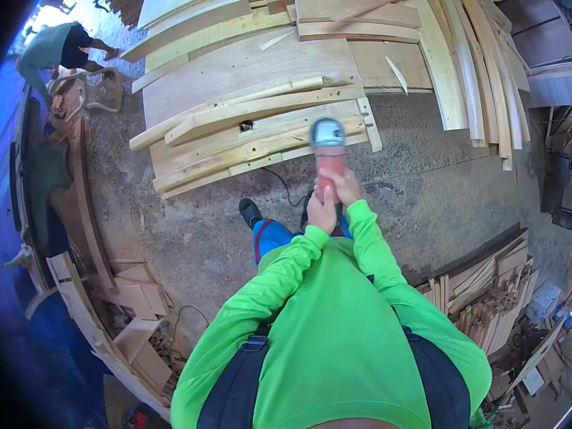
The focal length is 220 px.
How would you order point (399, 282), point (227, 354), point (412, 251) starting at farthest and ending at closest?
point (412, 251) → point (399, 282) → point (227, 354)

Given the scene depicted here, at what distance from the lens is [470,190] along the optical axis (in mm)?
1263

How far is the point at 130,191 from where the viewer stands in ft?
4.943

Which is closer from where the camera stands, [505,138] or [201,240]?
[505,138]

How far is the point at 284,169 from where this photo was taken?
4.576ft

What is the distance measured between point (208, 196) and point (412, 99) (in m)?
1.567

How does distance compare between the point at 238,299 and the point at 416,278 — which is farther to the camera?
the point at 416,278

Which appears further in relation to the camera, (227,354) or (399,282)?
(399,282)

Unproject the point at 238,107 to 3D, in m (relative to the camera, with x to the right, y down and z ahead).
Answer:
(-0.126, -0.272, 0.509)

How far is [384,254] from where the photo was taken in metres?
0.423

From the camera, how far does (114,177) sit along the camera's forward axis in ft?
4.943

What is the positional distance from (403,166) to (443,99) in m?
0.809

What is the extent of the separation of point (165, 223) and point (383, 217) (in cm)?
160.4

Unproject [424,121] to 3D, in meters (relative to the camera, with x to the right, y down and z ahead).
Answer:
(0.949, -0.644, 1.198)

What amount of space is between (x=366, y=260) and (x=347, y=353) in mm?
257

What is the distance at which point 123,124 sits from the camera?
1.395 metres

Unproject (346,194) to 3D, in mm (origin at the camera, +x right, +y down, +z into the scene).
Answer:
(132, -43, 469)

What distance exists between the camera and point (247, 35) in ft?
1.737

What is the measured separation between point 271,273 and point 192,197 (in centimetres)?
125.6

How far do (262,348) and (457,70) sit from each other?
3.162ft

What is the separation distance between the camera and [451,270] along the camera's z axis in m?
1.307

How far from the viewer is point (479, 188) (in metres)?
1.243

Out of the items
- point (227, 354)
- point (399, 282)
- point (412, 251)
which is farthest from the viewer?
point (412, 251)
